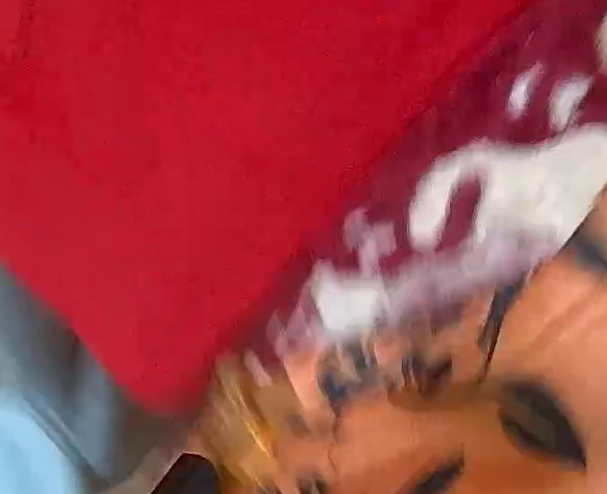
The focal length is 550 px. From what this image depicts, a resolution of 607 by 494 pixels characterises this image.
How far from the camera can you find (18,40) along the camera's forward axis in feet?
1.276

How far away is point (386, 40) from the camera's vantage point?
0.270 metres

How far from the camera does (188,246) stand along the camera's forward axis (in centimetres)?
43.3

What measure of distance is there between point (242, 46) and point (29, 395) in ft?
2.742

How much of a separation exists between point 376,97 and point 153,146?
0.581 feet

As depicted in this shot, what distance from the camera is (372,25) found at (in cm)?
26.8

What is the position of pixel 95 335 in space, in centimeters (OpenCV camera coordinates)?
(-23.2, 9.1, 56.9)

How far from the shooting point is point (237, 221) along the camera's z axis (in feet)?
1.300

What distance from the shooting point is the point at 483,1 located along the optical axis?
23.4 centimetres

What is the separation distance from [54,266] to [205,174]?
0.257m

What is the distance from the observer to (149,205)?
0.425m

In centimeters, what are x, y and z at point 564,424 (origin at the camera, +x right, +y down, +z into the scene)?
(6.2, 4.3, 11.7)

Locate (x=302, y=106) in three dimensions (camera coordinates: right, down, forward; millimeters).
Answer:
(-3, -82, 318)

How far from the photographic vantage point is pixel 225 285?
1.452 feet

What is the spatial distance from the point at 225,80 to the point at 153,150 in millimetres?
91

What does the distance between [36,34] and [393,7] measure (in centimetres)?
28.8

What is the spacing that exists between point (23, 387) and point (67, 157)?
62.6 cm

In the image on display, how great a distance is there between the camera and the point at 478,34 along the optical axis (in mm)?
245
